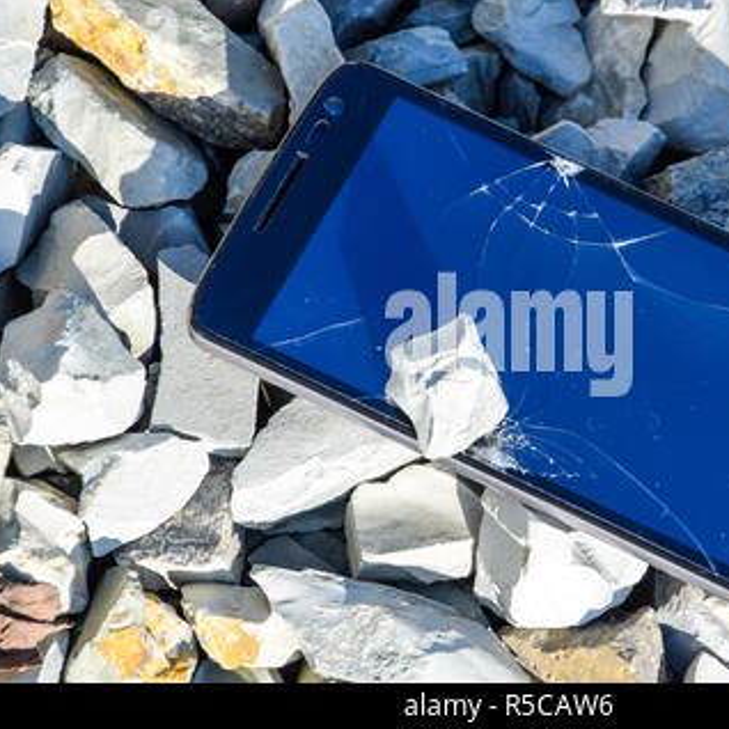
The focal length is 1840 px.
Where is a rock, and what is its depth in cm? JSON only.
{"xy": [381, 631], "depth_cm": 36.9}
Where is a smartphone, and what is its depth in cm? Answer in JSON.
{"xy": [583, 340], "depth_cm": 36.9}
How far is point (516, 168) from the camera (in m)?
0.378
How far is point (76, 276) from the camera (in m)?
0.391
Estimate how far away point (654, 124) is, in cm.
41.6
